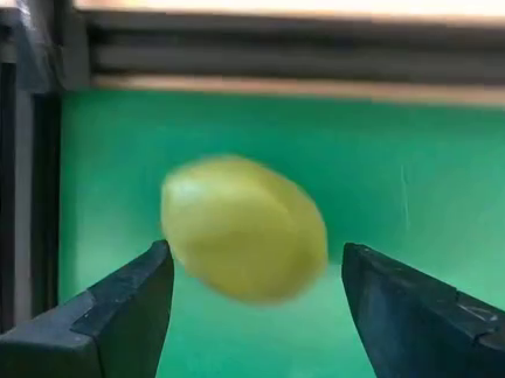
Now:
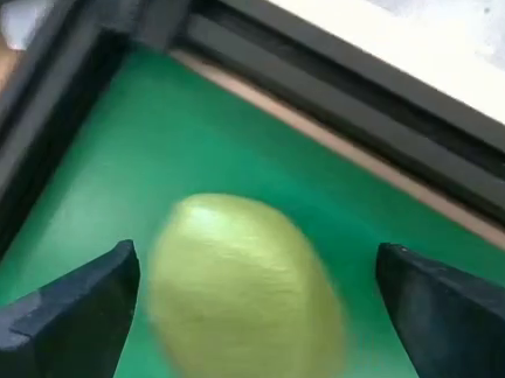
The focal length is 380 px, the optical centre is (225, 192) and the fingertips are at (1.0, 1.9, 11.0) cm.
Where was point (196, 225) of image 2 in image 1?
[184, 194]
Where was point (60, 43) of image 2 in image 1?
[8, 120]
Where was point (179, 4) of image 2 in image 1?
[82, 46]
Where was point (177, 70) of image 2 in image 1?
[108, 93]
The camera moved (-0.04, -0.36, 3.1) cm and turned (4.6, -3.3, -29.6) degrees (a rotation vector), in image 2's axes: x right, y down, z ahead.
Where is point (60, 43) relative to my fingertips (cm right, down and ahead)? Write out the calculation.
Same point in image 1: (8, 120)
Lens distortion: small
Corrected for the turn = (8, 120) rotated by (-4.6, 3.3, 29.6) degrees = (92, 64)
Shift in x = 92 - 60 = 32 px
Pixels from centre = 92 - 225 = -133 px
Depth = (focal length * move right - pixels from centre * move ahead) / shift = (380 * (-0.04) - (-133) * 3.1) / 32 = (-15.2 - (-412.3)) / 32 = 397.1 / 32 = 12.4 cm
Right of the camera = (x - centre x) * depth / focal length = (60 - 225) * 12.4 / 380 = -5.4 cm
Down from the camera = (y - centre y) * depth / focal length = (43 - 192) * 12.4 / 380 = -4.9 cm
Offset = (right, down, depth) - fingertips = (-5.4, -4.9, 12.4) - (1.0, 1.9, 11.0) = (-6.4, -6.8, 1.4) cm
Is that point where the fingertips would close? no
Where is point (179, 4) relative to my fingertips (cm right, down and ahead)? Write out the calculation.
Same point in image 1: (82, 46)
Lens distortion: small
Corrected for the turn = (82, 46) rotated by (-4.6, 3.3, 29.6) degrees = (188, 37)
Shift in y = 37 - 4 = 33 px
Pixels from centre = 37 - 192 = -155 px
Depth = (focal length * move down - pixels from centre * move ahead) / shift = (380 * (-0.36) - (-155) * 3.1) / 33 = (-136.8 - (-480.5)) / 33 = 343.7 / 33 = 10.4 cm
Right of the camera = (x - centre x) * depth / focal length = (179 - 225) * 10.4 / 380 = -1.3 cm
Down from the camera = (y - centre y) * depth / focal length = (4 - 192) * 10.4 / 380 = -5.1 cm
Offset = (right, down, depth) - fingertips = (-1.3, -5.1, 10.4) - (1.0, 1.9, 11.0) = (-2.3, -7.0, -0.6) cm
Is that point where the fingertips would close? no
